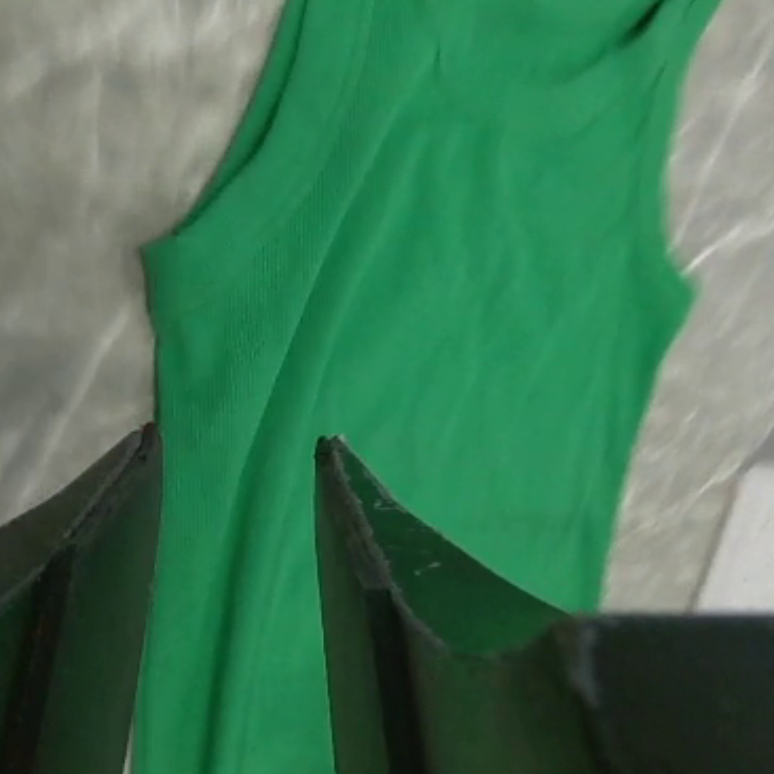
Give me the range from the camera to the green fabric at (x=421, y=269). [m] Answer in a sentence.
It's about 0.34 m away.
